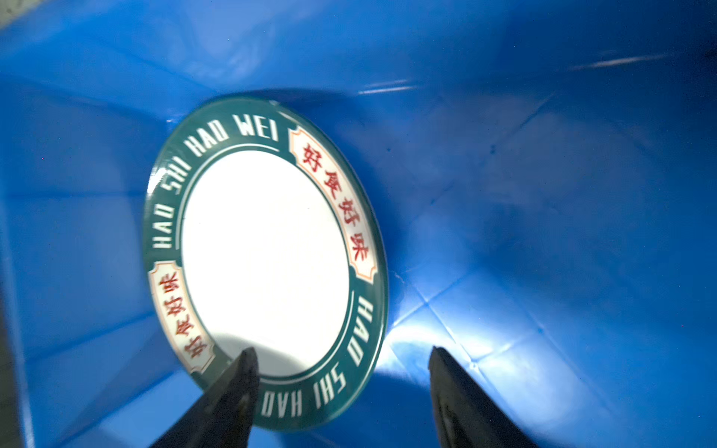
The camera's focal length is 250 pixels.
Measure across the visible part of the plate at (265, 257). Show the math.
True span ≈ 18.6 cm
Edge pixels: (221, 99), (309, 427)
Span in pixels = √((309 - 221)² + (427 - 99)²) = 340 px
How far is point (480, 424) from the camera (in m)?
0.065
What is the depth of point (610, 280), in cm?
10.3
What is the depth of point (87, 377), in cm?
17.6
